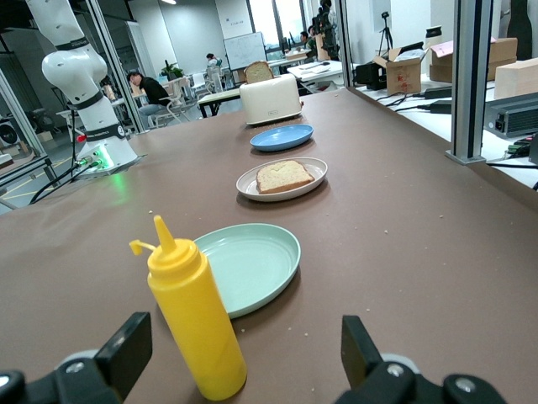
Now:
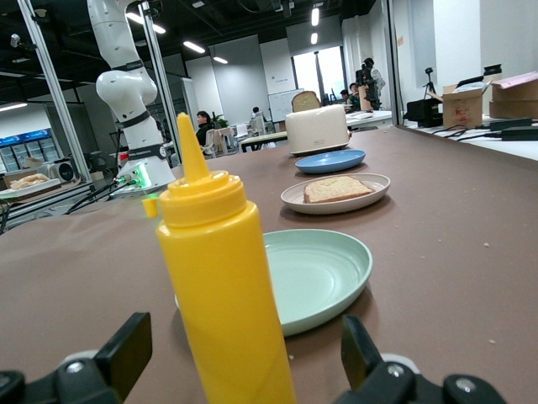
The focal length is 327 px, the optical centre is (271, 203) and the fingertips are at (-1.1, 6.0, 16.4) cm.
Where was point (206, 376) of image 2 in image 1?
[186, 356]
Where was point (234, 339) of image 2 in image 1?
[202, 337]
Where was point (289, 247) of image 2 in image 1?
[242, 239]
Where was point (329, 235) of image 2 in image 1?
[272, 228]
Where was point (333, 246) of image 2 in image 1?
[275, 237]
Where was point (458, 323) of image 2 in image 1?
[352, 298]
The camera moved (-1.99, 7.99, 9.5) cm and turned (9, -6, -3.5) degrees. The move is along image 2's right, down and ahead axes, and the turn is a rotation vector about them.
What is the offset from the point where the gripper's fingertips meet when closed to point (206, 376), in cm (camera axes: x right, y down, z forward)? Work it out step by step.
Match in image 1: (186, 356)
Lens distortion: small
Corrected for the turn = (186, 356) rotated by (-9, 6, 3.5) degrees = (204, 414)
Parallax in y = 414 − 376 = 38 px
Pixels from centre = 414 − 203 = 211 px
Depth = (focal length × move down − pixels from centre × move ahead) ÷ parallax = (327 × 7.99 − 211 × 9.5) ÷ 38 = (2612.73 − 2004.5) ÷ 38 = 608.23 ÷ 38 = 16.0 cm
Right of the camera = (x − centre x) × depth ÷ focal length = (206 − 271) × 16.0 ÷ 327 = -3.2 cm
Down from the camera = (y − centre y) × depth ÷ focal length = (376 − 203) × 16.0 ÷ 327 = 8.5 cm
Offset = (right, down, depth) − fingertips = (-3.2, 8.5, 16.0) − (-1.1, 6.0, 16.4) = (-2.1, 2.5, -0.4) cm
Between the fingers? no
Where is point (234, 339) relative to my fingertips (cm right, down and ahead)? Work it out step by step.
Match in image 1: (202, 337)
Lens distortion: small
Corrected for the turn = (202, 337) rotated by (-9, 6, 3.5) degrees = (223, 395)
Parallax in y = 395 − 339 = 56 px
Pixels from centre = 395 − 203 = 192 px
Depth = (focal length × move down − pixels from centre × move ahead) ÷ parallax = (327 × 7.99 − 192 × 9.5) ÷ 56 = (2612.73 − 1824) ÷ 56 = 788.73 ÷ 56 = 14.1 cm
Right of the camera = (x − centre x) × depth ÷ focal length = (234 − 271) × 14.1 ÷ 327 = -1.6 cm
Down from the camera = (y − centre y) × depth ÷ focal length = (339 − 203) × 14.1 ÷ 327 = 5.9 cm
Offset = (right, down, depth) − fingertips = (-1.6, 5.9, 14.1) − (-1.1, 6.0, 16.4) = (-0.5, -0.1, -2.3) cm
Between the fingers? yes
